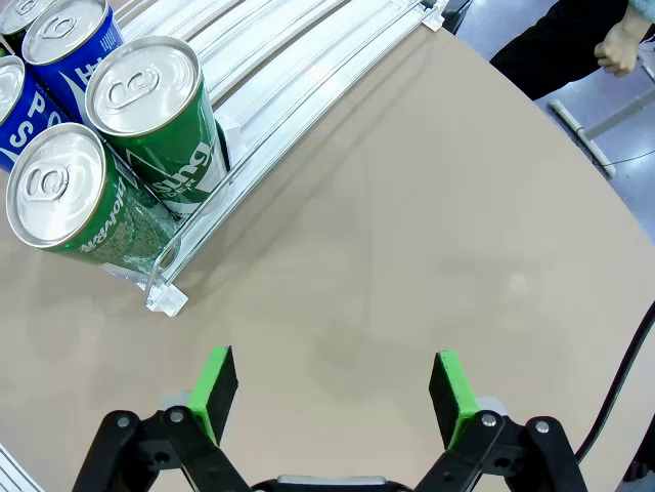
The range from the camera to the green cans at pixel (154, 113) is 128mm.
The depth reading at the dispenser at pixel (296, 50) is 291mm.
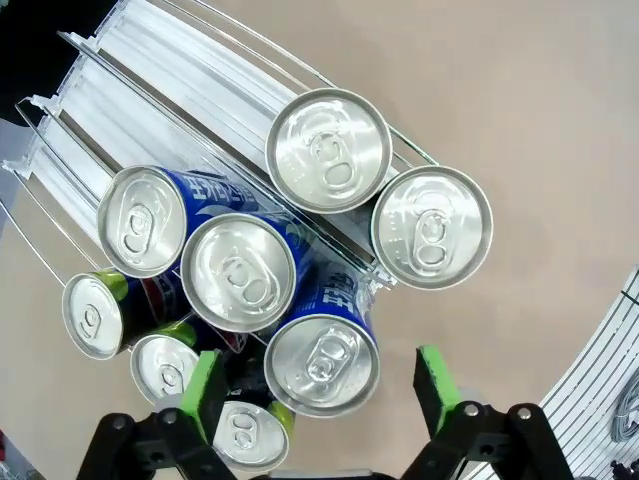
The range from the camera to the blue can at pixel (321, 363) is 153mm.
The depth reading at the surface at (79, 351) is 322mm.
